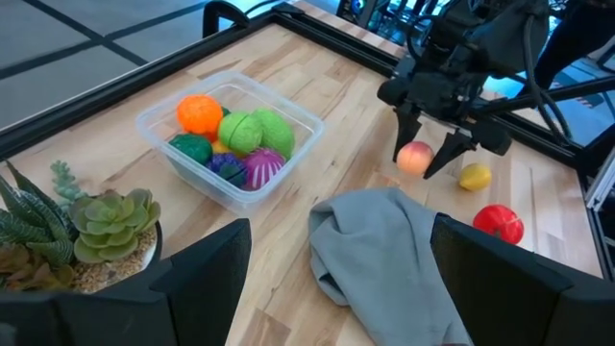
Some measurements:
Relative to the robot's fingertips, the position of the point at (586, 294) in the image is lower.
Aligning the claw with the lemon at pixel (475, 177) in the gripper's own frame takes 9.5 inches right and 4.3 inches down.
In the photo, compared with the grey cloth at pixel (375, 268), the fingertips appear higher.
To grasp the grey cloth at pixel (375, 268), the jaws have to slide right.
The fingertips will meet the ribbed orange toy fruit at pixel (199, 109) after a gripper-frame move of 5.5 inches left, 0.2 inches up and 10.6 inches forward.
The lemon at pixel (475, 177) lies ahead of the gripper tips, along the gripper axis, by 13.8 inches.
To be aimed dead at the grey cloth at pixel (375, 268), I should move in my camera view down.
